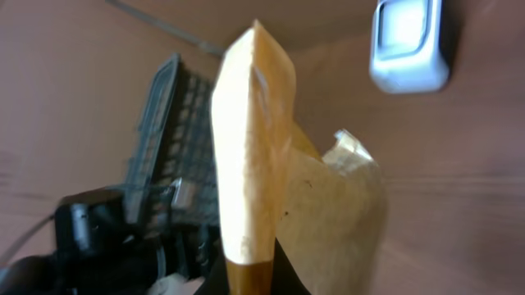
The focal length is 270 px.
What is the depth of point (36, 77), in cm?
74.4
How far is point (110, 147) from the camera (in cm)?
86.4
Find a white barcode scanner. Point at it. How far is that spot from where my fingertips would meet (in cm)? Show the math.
Where the fingertips would meet: at (259, 244), depth: about 9.5 cm
White barcode scanner: at (408, 65), depth: about 34.8 cm
Forward = object depth - fingertip depth = 34.8 - 9.5 = 25.3 cm
Right of the fingertips: about 19.6 cm
Down from the fingertips: about -14.1 cm
Total distance = sqrt(forward^2 + right^2 + down^2) = sqrt(25.3^2 + 19.6^2 + (-14.1)^2) = 35.0 cm
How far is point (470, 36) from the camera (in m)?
0.36
